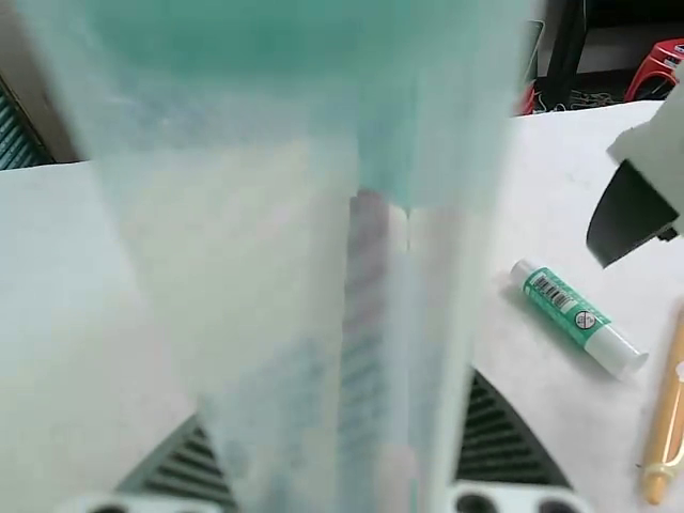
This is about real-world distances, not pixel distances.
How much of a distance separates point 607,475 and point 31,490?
0.746 ft

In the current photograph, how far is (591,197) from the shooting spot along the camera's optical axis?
0.32 metres

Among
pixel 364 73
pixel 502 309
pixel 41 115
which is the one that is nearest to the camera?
pixel 364 73

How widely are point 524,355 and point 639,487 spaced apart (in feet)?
0.22

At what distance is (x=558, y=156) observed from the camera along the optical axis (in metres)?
0.35

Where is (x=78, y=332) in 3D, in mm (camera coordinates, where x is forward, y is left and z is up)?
(245, 127, -41)

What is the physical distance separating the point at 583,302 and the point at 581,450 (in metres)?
0.07

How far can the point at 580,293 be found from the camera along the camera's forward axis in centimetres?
25.9

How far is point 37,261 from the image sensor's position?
10.97 inches

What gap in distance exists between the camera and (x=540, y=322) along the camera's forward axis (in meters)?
0.25

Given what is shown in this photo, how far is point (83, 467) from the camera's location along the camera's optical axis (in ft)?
0.65

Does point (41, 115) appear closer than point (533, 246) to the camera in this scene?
No

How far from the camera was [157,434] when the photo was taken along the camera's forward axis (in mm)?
205

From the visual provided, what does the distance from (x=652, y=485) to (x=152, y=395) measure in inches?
8.20

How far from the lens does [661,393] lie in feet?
0.70

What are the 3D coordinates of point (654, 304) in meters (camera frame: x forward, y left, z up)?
(0.254, -0.168, -0.027)

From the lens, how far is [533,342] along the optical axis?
0.24 m

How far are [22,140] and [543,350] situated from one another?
2.589 feet

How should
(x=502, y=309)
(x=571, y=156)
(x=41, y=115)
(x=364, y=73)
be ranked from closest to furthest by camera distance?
(x=364, y=73)
(x=502, y=309)
(x=571, y=156)
(x=41, y=115)

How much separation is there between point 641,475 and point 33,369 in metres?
0.27

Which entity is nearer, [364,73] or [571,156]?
[364,73]

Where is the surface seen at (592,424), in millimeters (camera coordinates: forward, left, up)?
(208, -111, -74)

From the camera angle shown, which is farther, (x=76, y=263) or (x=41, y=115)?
(x=41, y=115)
